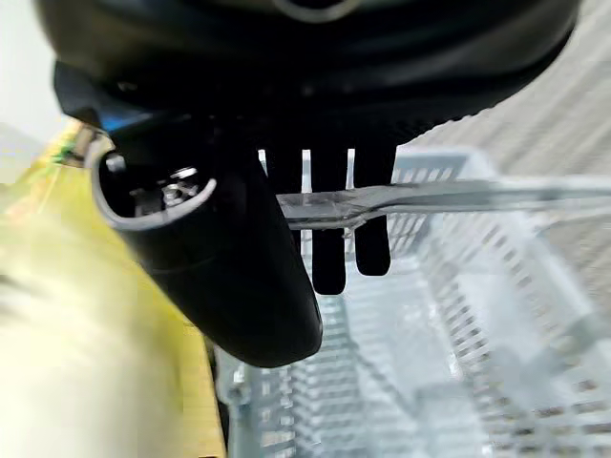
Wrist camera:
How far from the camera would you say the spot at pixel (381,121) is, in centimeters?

6

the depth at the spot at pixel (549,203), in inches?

4

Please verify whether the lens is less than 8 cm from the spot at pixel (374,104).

Yes

